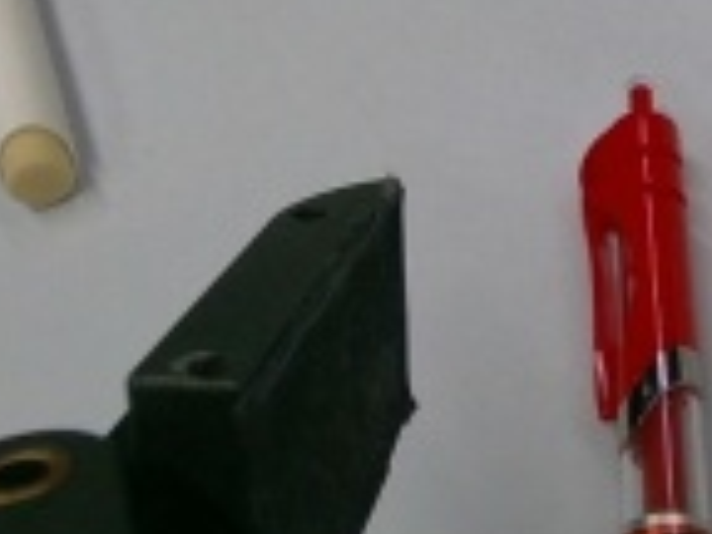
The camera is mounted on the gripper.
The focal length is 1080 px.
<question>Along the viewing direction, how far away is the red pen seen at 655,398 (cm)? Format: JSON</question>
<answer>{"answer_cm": 13.6}</answer>
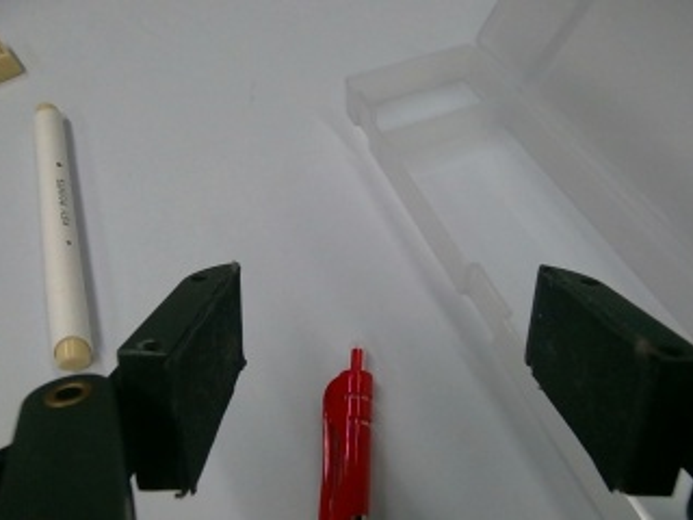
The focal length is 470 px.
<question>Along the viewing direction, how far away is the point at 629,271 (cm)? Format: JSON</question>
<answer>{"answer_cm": 18.8}</answer>
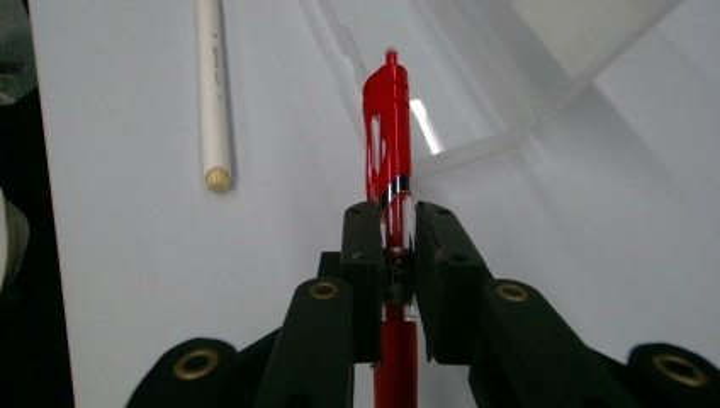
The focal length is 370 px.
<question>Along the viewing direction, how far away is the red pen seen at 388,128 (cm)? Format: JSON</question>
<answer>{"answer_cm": 10.3}</answer>
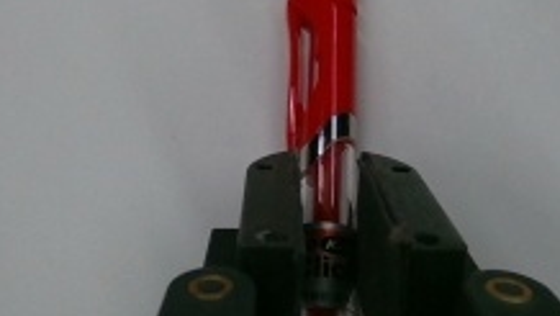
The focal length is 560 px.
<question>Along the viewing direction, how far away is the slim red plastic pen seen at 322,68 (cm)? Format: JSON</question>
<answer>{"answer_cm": 10.0}</answer>
